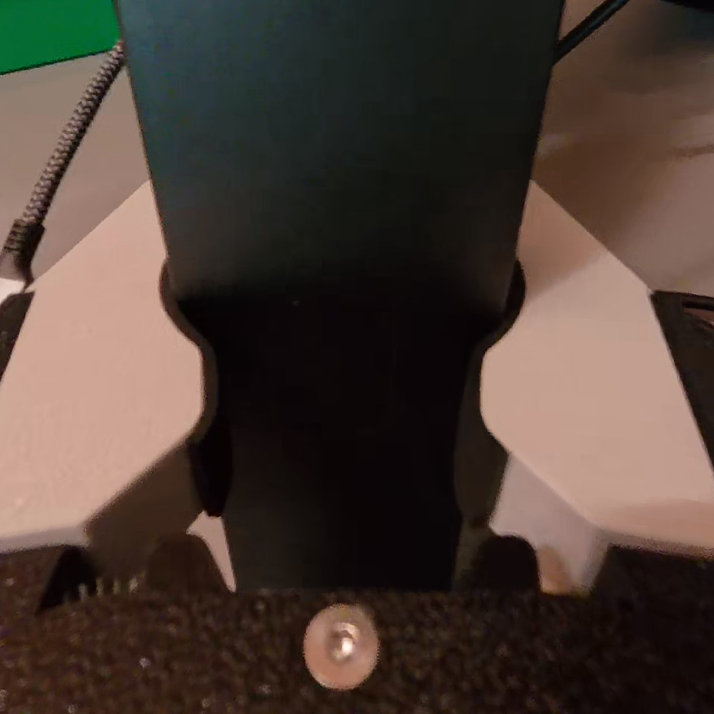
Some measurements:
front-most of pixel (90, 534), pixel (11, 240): pixel (90, 534)
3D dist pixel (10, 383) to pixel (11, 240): 10 centimeters
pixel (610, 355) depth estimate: 8 centimeters
